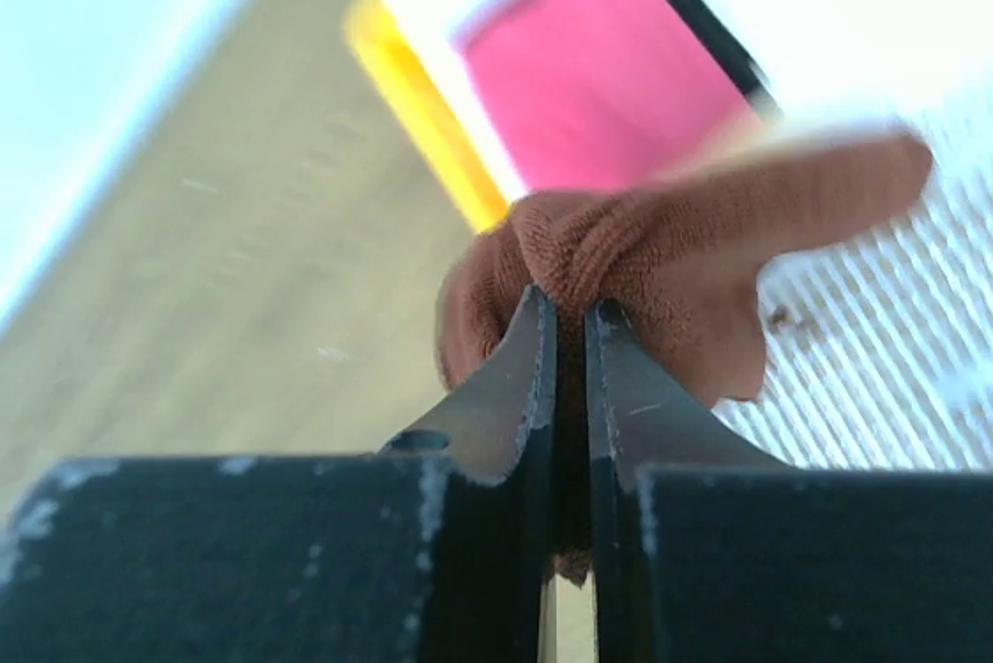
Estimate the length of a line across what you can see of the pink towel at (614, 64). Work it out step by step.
True size ≈ 12.2 cm
Opposite edges: (507, 147), (677, 17)
Size in pixels = √((677 - 507)² + (147 - 17)²) = 214 px
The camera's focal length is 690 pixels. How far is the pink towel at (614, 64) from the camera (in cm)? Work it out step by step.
Distance from the camera = focal length · true size / size in pixels = 690 · 12.2 / 214 = 39.3 cm
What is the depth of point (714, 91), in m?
0.366
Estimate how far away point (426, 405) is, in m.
0.498
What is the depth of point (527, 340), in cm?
11.7
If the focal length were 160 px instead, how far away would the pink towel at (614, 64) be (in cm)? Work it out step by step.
Distance from the camera = focal length · true size / size in pixels = 160 · 12.2 / 214 = 9.1 cm
